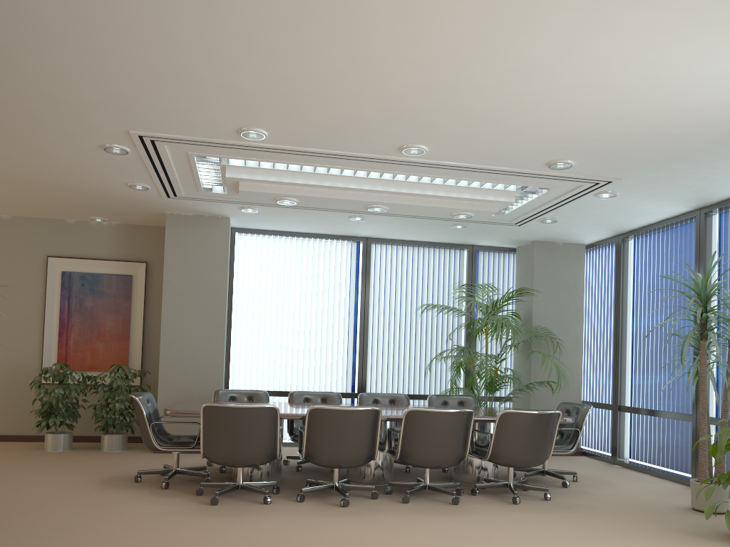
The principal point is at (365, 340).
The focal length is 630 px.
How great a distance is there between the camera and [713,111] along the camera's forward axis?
4.32 m

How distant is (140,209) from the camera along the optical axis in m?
7.83

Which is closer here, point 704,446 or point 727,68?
point 727,68

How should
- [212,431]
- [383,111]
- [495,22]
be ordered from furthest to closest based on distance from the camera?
[212,431] > [383,111] > [495,22]

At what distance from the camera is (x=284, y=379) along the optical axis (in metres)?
8.94

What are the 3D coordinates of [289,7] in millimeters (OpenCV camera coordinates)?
(-386, -1709, 3225)

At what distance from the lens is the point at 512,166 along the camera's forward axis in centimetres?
565

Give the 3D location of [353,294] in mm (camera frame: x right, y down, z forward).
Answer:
(-172, -669, 9177)

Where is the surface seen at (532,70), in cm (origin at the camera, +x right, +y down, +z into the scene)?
(101, -164, 381)

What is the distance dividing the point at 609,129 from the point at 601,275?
4.60 meters

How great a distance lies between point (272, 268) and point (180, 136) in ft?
12.6

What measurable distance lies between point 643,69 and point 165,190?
4954 millimetres

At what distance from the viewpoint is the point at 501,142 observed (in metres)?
5.07

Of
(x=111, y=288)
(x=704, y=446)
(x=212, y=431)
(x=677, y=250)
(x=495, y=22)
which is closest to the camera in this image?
(x=495, y=22)

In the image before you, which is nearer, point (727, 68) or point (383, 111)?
point (727, 68)

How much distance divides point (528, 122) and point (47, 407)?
6243 millimetres

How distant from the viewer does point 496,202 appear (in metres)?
6.55

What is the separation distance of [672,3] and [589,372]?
6728 mm

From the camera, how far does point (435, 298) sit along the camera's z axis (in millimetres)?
9419

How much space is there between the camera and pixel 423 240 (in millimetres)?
9204

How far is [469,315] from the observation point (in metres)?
8.67

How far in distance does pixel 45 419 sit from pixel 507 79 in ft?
22.0
